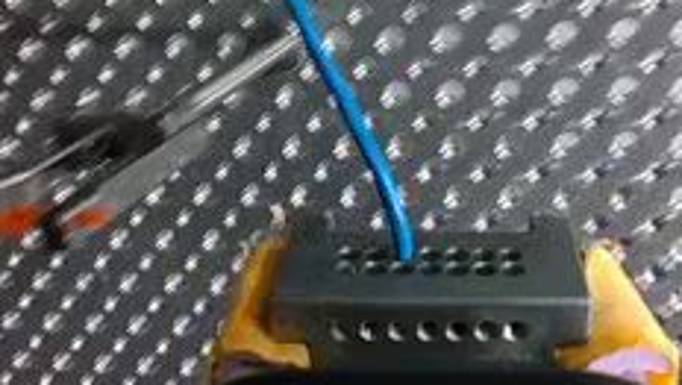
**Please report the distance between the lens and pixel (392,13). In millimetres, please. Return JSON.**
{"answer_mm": 304}

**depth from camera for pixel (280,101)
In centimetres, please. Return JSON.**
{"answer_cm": 32.7}

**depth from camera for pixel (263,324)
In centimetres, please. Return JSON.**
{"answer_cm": 12.1}

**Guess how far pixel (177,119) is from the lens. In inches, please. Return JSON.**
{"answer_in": 9.0}

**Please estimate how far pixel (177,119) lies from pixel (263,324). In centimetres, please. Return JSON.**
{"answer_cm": 11.8}

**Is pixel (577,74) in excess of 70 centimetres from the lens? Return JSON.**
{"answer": false}

